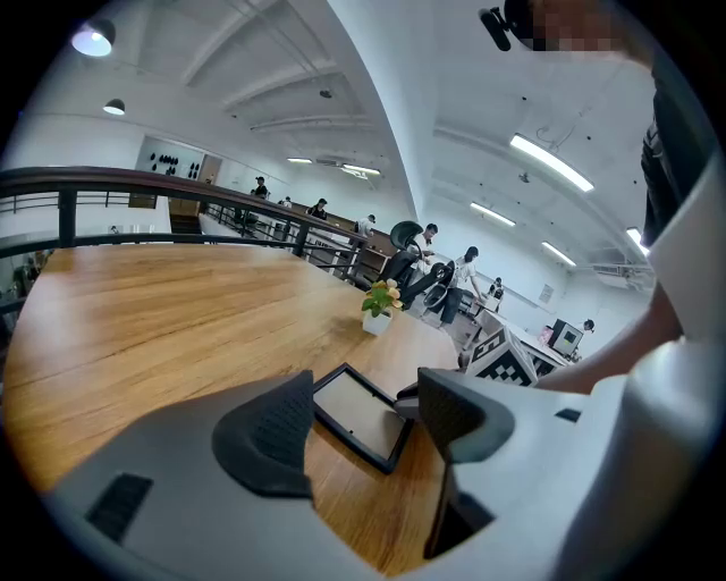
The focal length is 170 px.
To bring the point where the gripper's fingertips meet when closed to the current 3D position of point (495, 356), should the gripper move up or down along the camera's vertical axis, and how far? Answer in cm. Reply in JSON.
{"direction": "down", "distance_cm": 2.1}

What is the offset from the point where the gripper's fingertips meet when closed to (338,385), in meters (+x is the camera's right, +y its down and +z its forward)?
(-0.046, 0.098, 0.135)

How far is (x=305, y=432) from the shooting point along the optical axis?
6.8 centimetres

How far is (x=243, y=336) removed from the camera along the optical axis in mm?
255

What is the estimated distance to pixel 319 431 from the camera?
0.17 m

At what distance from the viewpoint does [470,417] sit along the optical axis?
4.5 centimetres

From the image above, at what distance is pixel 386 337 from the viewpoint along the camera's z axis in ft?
1.53

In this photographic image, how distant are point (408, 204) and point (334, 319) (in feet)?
12.59

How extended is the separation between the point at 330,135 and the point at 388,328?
490.5 centimetres

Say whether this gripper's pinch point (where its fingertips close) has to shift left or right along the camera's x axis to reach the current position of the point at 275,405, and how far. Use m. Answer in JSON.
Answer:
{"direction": "left", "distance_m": 0.041}

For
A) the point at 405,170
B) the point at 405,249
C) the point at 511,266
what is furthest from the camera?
the point at 511,266

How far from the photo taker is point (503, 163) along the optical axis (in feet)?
7.16

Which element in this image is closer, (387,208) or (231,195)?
(231,195)

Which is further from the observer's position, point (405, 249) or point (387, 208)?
point (387, 208)

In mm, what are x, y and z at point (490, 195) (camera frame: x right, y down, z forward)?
(3161, -2309, 3346)

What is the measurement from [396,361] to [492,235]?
5.55 metres

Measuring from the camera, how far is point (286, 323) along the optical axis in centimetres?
34.4

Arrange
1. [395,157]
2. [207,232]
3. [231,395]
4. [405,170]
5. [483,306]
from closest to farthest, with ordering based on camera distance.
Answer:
[231,395] < [395,157] < [405,170] < [483,306] < [207,232]

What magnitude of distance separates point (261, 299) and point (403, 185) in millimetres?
3049

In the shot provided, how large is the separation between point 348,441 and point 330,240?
2625mm

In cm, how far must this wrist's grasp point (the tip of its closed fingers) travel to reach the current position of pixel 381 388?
21.4

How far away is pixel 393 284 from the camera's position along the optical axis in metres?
0.46

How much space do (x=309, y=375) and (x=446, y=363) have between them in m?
0.48

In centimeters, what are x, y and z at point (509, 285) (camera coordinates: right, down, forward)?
(444.2, -10.1, 424.0)

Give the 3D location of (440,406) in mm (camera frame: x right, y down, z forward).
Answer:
(34, 52, 63)

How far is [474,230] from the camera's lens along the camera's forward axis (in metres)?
4.30

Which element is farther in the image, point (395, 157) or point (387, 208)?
point (387, 208)
